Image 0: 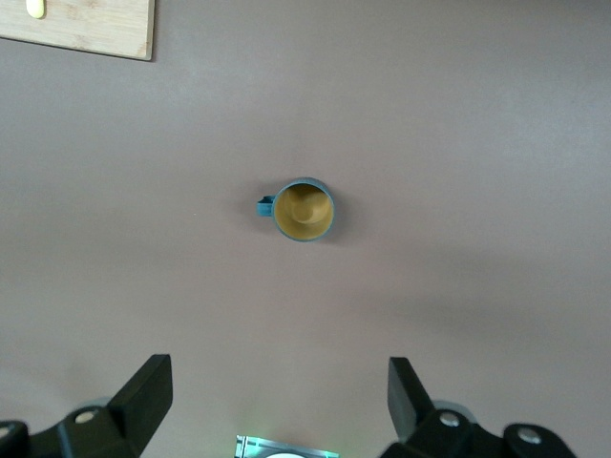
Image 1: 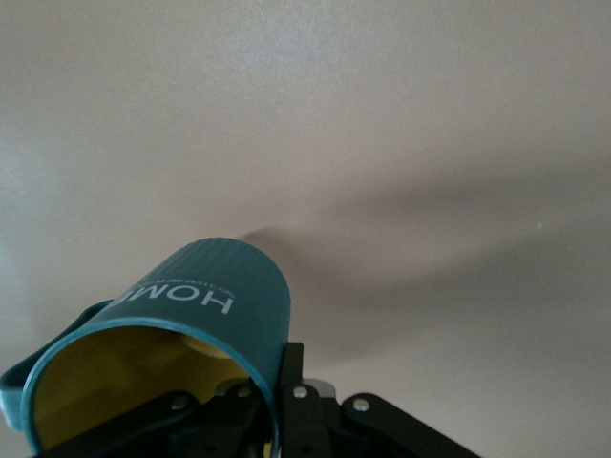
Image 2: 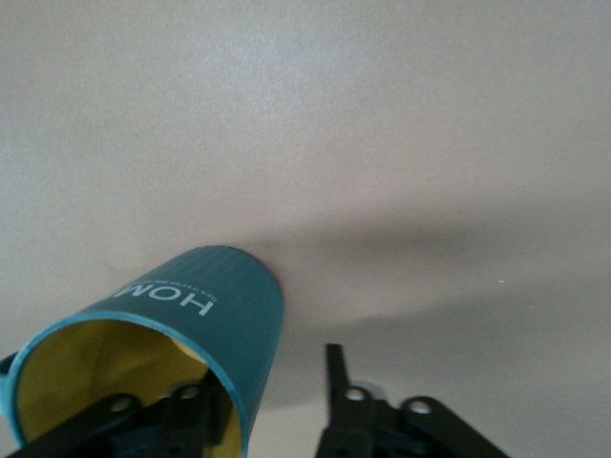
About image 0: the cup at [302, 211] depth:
57.9 centimetres
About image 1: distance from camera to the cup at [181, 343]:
20.6 centimetres
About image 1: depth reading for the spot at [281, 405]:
11.2 centimetres
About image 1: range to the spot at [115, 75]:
23.4 centimetres
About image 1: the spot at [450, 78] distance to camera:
19.7 centimetres
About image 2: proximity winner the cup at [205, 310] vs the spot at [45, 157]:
the cup at [205, 310]
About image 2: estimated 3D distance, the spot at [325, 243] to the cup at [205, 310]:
8.4 centimetres
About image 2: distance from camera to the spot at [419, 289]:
20.0 centimetres
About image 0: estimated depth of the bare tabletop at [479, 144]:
54.7 centimetres
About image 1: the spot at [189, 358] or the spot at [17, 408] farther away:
the spot at [189, 358]
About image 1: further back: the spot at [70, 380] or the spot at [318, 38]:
the spot at [318, 38]
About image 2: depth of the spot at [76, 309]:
22.5 centimetres
